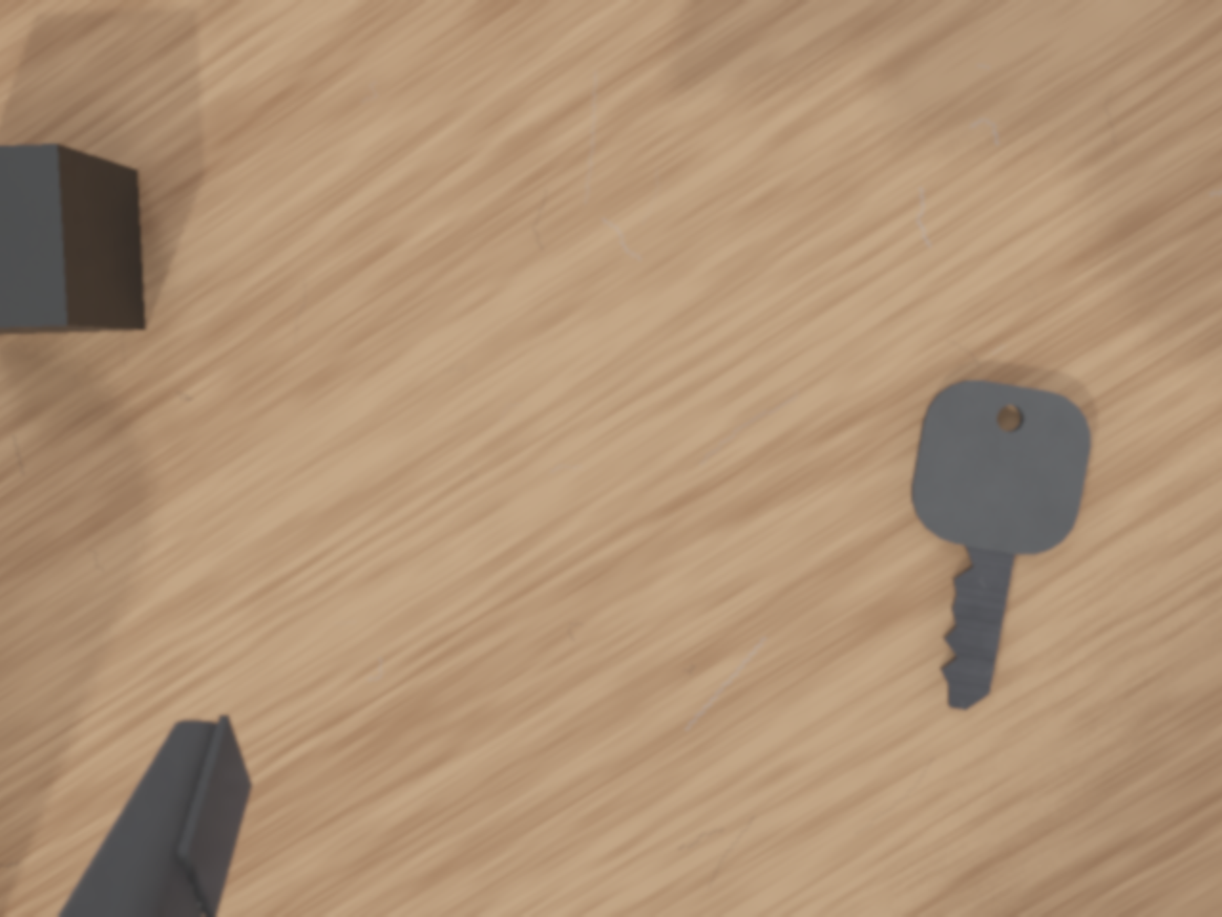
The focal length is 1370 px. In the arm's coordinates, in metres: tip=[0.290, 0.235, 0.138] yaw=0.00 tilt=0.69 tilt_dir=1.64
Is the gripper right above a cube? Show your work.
Cube: at (12, 241)
Going straight down, the gripper lands at: (760, 605)
Gap right in the picture ≈ -0.103 m
Gap up in the picture ≈ 0.052 m
Picture right, in the arm's axes = (cos(yaw), sin(yaw)) = (cos(0.00), sin(0.00)) = (1.000, 0.000)
Picture up, in the arm's axes = (-sin(yaw), cos(yaw)) = (0.000, 1.000)
Move = gap right × picture right + gap up × picture up = -0.103 × (1.000, 0.000) + 0.052 × (0.000, 1.000) = (-0.103, 0.052) m
Target = tip + move = (0.290, 0.235) + (-0.103, 0.052) = (0.187, 0.287) m
Length of the move = √((-0.103)² + 0.052²) = 0.115 m
Lined up (within 0.02 m)? 0.115 ≥ 0.02, so no
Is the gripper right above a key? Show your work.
Key: at (995, 505)
Going straight down, the gripper lands at: (760, 605)
Gap right in the picture ≈ 0.034 m
Gap up in the picture ≈ 0.017 m
Picture right, in the arm's axes = (cos(yaw), sin(yaw)) = (cos(0.00), sin(0.00)) = (1.000, 0.000)
Picture up, in the arm's axes = (-sin(yaw), cos(yaw)) = (0.000, 1.000)
Move = gap right × picture right + gap up × picture up = 0.034 × (1.000, 0.000) + 0.017 × (0.000, 1.000) = (0.034, 0.017) m
Target = tip + move = (0.290, 0.235) + (0.034, 0.017) = (0.324, 0.252) m
Length of the move = √(0.034² + 0.017²) = 0.038 m
Lined up (within 0.02 m)? 0.038 ≥ 0.02, so no
